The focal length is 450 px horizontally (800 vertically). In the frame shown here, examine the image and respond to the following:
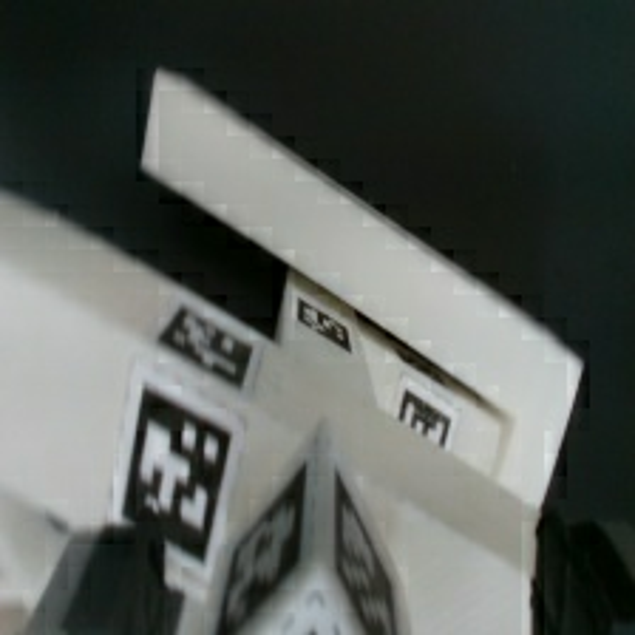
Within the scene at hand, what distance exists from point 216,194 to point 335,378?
63mm

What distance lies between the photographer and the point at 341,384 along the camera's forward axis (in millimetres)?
133

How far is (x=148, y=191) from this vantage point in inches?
7.29

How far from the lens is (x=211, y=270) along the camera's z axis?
0.623ft

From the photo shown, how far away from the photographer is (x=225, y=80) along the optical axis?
0.590 ft

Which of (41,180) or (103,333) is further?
(41,180)

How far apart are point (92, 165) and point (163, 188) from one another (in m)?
0.028

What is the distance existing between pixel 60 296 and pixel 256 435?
1.76 inches

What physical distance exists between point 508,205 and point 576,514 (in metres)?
0.092

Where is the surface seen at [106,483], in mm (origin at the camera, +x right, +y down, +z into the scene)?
(-49, 22, 101)

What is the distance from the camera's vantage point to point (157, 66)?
0.584ft

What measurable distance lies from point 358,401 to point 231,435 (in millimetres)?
42

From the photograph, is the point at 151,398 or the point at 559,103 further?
the point at 559,103

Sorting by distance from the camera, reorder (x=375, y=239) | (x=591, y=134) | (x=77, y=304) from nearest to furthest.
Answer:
(x=77, y=304) → (x=375, y=239) → (x=591, y=134)

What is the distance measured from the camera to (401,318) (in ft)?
0.558

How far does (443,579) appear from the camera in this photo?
0.351 ft

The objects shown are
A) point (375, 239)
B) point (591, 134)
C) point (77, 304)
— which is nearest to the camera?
point (77, 304)

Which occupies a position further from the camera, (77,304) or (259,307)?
(259,307)

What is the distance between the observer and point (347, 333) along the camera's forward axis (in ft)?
0.551

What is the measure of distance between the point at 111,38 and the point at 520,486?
0.189 m

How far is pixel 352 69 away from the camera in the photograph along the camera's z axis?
180 millimetres

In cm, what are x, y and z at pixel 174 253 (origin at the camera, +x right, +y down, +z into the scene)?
(-6.2, -1.4, 18.9)

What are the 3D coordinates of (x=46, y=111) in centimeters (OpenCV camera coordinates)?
(-11.0, -4.5, 17.9)
